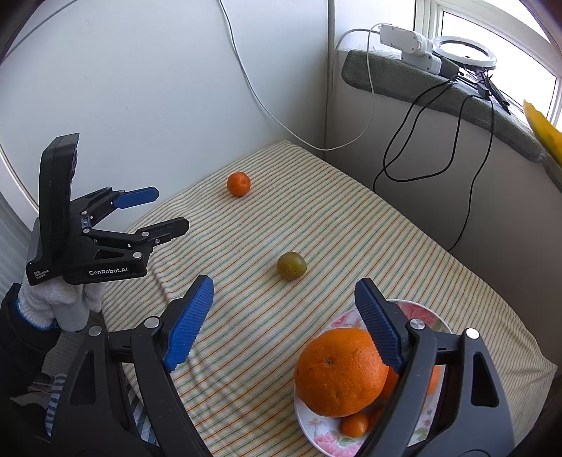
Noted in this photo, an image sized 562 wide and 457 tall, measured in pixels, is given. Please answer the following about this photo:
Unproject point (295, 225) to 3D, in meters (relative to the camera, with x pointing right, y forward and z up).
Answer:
(0.018, 0.294, -0.005)

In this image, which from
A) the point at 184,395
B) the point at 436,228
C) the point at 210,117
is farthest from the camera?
the point at 436,228

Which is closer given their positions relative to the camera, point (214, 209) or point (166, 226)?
point (166, 226)

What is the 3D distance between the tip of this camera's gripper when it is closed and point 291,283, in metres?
0.120

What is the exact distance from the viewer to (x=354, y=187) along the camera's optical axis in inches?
13.08

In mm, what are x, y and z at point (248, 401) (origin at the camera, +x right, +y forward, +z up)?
(-33, 156, -176)

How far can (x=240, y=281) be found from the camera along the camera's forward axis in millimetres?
247

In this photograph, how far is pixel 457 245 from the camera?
359 millimetres

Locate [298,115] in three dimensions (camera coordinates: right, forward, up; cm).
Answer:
(3.5, 43.1, 23.3)

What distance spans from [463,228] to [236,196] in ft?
1.467

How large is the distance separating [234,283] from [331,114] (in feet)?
1.424

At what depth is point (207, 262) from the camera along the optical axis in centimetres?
26.1

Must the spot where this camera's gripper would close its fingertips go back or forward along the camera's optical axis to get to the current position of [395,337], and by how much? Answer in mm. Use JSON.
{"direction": "back", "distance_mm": 64}

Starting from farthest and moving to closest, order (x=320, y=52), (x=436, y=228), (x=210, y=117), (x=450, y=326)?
(x=436, y=228) → (x=320, y=52) → (x=210, y=117) → (x=450, y=326)

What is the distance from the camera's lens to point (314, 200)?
0.319m

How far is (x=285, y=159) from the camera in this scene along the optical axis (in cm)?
38.9

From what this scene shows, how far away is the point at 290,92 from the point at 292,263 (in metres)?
0.337

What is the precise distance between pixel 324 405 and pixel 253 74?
43.0cm

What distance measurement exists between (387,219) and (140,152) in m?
0.383

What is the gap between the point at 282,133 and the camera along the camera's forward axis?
43.4 centimetres

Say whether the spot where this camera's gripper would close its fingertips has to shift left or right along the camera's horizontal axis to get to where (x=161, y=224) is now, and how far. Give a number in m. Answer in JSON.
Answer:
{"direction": "left", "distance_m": 0.109}

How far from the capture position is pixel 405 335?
6.5 cm

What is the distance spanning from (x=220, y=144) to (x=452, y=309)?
1.460ft

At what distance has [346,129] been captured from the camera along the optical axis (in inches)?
17.62

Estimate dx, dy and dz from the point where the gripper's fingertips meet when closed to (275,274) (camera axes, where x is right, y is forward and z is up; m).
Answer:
(-0.010, 0.124, -0.026)

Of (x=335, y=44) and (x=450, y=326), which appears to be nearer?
(x=450, y=326)
